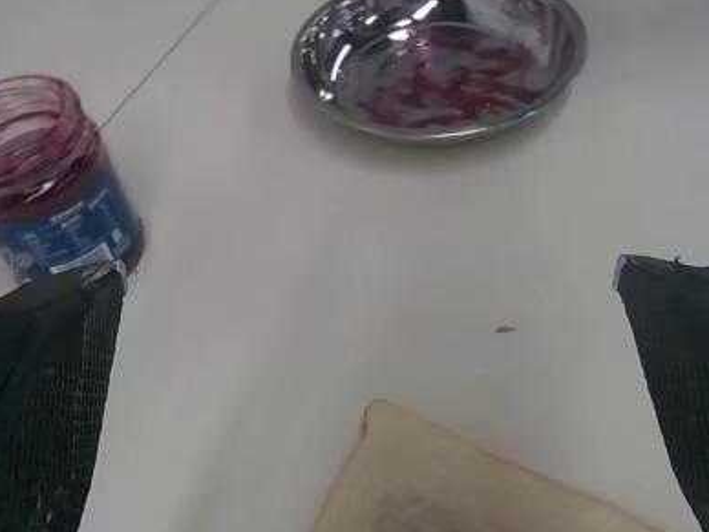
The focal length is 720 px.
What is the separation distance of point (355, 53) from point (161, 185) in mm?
123

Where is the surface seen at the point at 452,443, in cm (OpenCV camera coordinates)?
(3.0, 5.5, 23.2)

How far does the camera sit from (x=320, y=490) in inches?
9.34

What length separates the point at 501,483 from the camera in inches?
8.74

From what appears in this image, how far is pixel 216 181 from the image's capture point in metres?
0.337

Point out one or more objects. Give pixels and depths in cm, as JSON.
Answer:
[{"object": "shallow round steel dish", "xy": [441, 55], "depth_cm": 37.2}]

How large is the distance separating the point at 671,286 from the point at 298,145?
270mm

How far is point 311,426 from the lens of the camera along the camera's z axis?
251 mm

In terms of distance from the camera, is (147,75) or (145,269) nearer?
(145,269)

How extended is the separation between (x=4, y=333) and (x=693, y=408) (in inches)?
3.02

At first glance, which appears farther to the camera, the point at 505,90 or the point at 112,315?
the point at 505,90

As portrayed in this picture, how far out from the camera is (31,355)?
0.070 metres

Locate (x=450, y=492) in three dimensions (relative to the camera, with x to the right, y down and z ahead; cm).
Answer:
(2.8, 6.8, 22.2)

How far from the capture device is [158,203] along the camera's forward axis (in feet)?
1.089

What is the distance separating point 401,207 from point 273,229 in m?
0.056

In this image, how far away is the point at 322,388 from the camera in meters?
0.260

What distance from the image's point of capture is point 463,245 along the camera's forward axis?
296 millimetres
